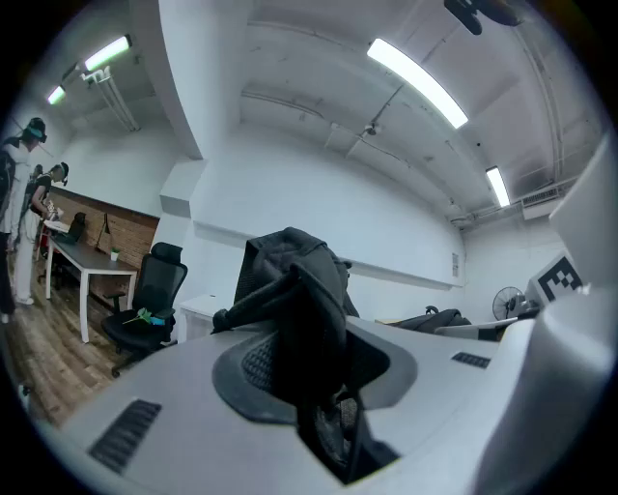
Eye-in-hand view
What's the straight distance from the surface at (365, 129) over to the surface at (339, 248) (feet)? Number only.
4.8

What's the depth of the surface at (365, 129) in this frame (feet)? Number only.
4.4

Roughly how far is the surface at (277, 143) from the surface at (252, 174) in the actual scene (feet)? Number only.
2.0

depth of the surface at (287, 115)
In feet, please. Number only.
5.0

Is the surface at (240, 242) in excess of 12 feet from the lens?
no

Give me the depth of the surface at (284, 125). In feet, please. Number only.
5.5

